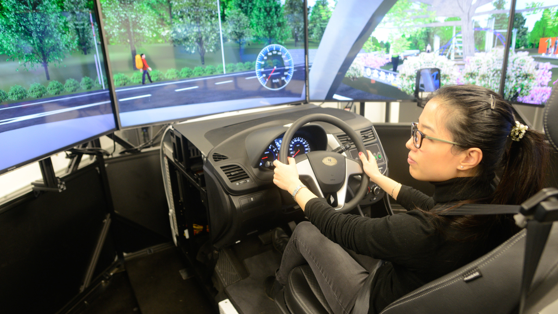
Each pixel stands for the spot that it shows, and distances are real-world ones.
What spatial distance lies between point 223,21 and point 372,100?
44.5 inches

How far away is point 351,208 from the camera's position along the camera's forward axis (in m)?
1.28

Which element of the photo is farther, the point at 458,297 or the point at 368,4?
the point at 368,4

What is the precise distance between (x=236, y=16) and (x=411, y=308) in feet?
5.88

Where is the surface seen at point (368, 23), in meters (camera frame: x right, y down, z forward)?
(0.58, -0.87, 2.18)

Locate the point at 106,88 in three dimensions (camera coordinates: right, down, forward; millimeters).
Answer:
(-910, -363, 1761)

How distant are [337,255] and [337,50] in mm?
1546

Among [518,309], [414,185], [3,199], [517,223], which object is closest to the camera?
[517,223]

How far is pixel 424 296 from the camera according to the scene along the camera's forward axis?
729 millimetres

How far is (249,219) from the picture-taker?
1466 millimetres

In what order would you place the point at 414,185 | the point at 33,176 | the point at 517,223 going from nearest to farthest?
the point at 517,223 < the point at 33,176 < the point at 414,185

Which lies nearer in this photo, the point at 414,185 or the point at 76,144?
the point at 76,144

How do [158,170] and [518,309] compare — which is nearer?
[518,309]

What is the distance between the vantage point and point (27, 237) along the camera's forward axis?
5.27 ft

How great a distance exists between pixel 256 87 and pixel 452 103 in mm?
1419

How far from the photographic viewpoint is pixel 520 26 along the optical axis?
74.8 inches

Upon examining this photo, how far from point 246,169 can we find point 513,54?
1.72 meters

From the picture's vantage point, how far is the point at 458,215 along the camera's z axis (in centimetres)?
83

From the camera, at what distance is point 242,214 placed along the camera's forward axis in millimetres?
1426

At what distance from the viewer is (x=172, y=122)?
197cm

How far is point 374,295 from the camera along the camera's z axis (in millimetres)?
1027

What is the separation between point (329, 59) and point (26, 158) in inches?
71.0

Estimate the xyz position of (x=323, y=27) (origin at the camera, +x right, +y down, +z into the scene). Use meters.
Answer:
(0.30, -0.87, 2.24)
